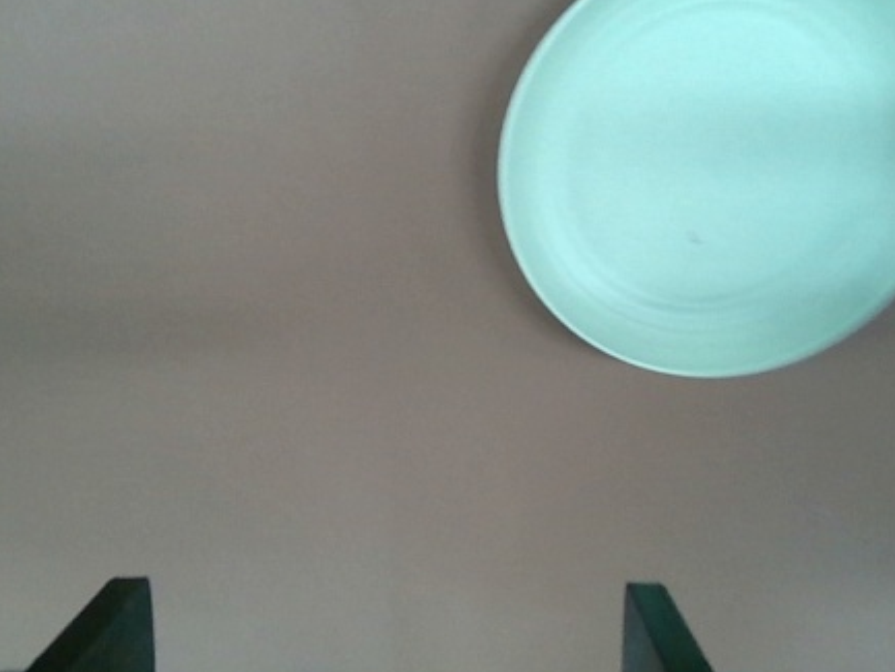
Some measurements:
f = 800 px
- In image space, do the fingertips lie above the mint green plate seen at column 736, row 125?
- no
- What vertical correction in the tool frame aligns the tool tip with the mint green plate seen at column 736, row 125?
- up: 12.5 cm
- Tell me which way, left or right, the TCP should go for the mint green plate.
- right
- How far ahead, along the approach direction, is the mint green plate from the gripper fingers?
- approximately 26.3 cm
